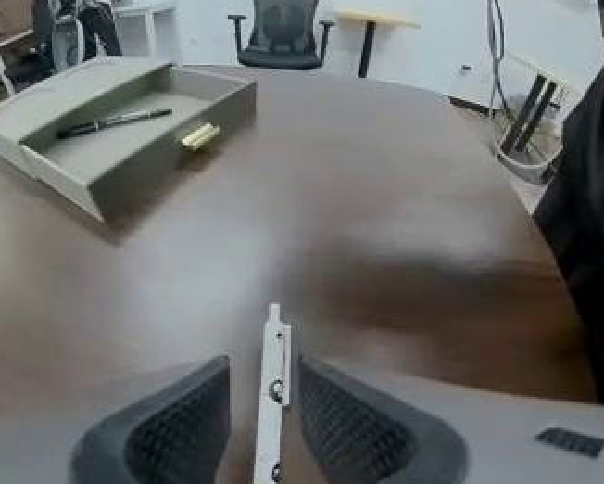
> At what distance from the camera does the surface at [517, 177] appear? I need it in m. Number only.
1.869
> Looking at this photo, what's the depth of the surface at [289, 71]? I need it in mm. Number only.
444
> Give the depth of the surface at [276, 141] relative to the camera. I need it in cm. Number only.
28.2
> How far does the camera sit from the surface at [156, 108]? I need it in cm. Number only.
30.1
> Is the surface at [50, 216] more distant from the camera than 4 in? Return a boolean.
True
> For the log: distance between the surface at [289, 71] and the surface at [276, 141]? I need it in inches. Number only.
9.9
